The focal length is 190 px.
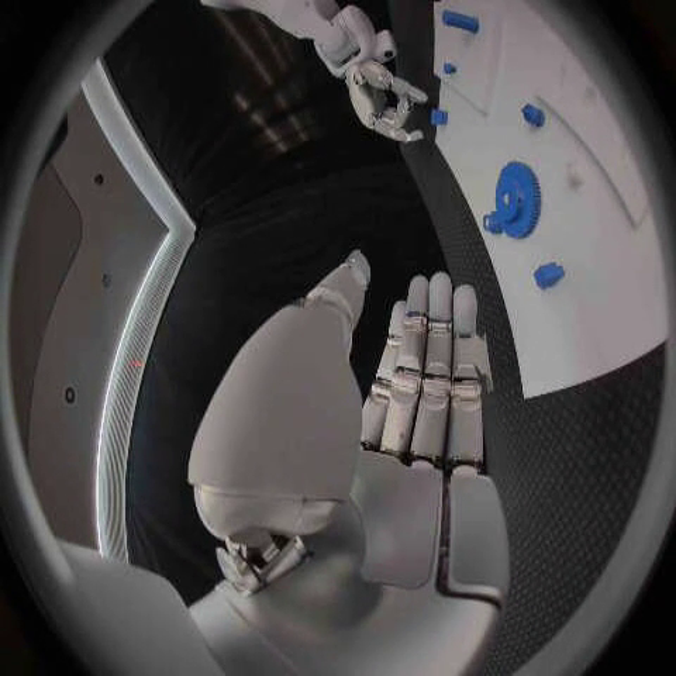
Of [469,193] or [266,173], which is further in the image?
[266,173]

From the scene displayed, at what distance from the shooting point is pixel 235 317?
902 millimetres

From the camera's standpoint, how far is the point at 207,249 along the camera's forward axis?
1196 millimetres

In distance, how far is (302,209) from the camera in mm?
1144

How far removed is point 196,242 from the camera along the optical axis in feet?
4.181

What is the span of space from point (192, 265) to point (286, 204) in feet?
2.704

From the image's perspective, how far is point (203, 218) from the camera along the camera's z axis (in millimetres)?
1305

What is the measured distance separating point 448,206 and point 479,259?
0.133 metres

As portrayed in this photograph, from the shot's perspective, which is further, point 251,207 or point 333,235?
point 251,207

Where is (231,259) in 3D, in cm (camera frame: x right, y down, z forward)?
(-72.6, -40.5, 108.9)

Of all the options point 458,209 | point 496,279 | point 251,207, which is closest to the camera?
point 496,279

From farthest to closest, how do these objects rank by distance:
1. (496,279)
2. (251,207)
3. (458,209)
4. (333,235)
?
(251,207)
(333,235)
(458,209)
(496,279)

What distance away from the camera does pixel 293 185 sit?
1.280m

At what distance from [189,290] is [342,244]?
107.3 cm

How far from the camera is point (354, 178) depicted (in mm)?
1156

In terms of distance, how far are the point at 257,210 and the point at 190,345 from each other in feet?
3.052

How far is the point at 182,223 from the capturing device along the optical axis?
3.573ft

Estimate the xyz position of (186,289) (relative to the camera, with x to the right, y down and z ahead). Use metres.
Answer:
(-1.102, -0.269, 1.066)

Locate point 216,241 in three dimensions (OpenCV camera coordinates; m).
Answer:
(-0.977, -0.591, 1.216)

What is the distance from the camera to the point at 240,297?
0.948 m

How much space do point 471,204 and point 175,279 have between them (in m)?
1.718

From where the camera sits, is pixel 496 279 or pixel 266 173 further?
pixel 266 173

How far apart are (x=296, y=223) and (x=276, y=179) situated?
456 mm
